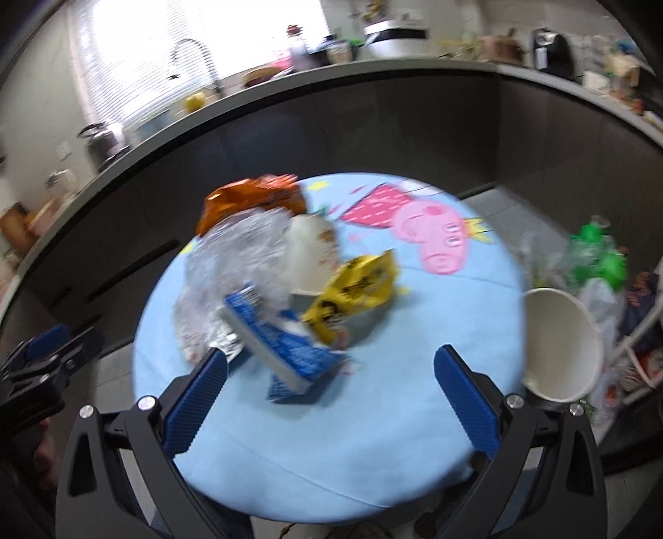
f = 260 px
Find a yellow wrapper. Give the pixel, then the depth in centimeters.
(356,290), 23.1 centimeters
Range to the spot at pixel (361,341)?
Around 24.4 centimeters.
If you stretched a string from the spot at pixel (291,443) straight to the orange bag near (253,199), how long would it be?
That's roughly 26.1 centimeters.
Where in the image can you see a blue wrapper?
(282,344)
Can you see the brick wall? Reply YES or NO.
NO
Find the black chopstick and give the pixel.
I can't spot any black chopstick.
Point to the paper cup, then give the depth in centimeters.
(313,253), 25.6 centimeters
